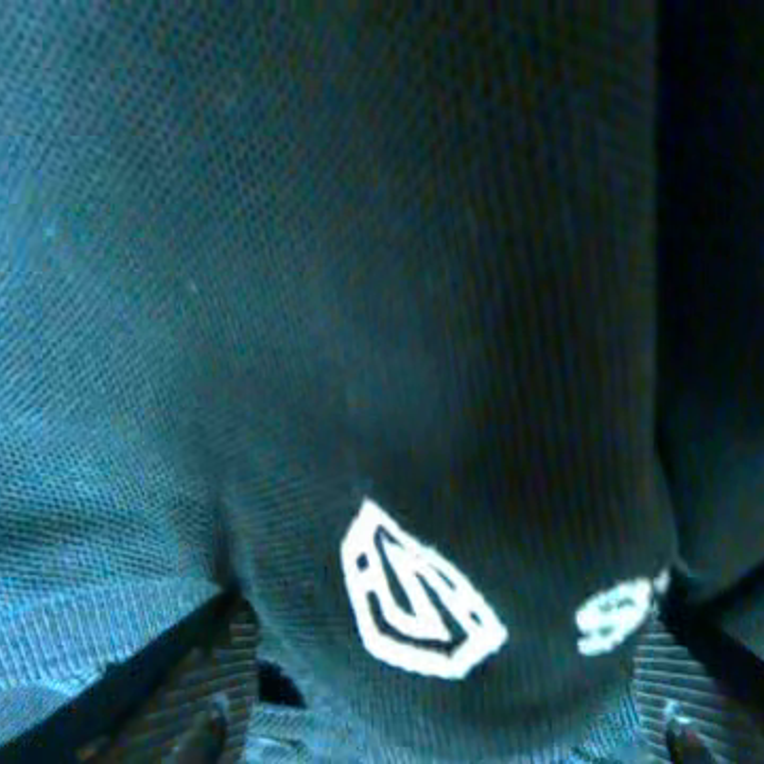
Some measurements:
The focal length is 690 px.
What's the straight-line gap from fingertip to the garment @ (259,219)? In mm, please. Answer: 60 mm
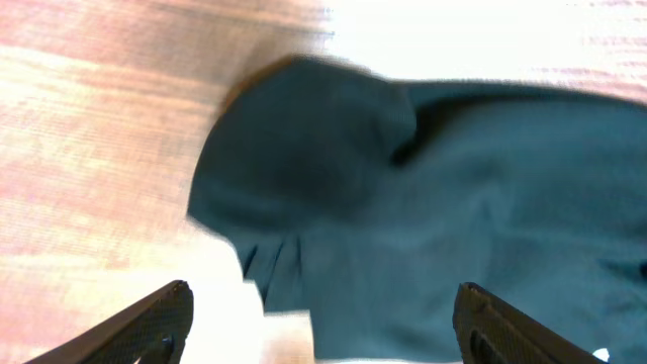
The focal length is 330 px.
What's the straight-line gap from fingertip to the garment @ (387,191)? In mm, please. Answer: 135 mm
